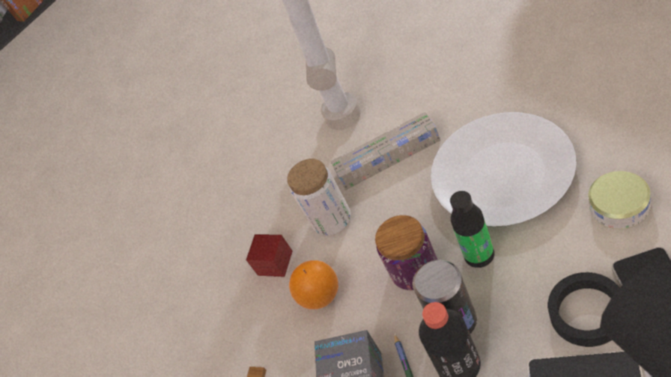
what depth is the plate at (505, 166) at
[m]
1.26
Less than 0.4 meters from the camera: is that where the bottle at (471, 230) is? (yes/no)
No
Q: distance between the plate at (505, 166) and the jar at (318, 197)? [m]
0.31
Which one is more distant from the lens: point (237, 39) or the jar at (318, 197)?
point (237, 39)
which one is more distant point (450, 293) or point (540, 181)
point (540, 181)
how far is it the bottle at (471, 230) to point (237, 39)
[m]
0.82
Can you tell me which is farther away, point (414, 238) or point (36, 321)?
point (36, 321)
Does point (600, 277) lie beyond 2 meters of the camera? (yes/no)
No
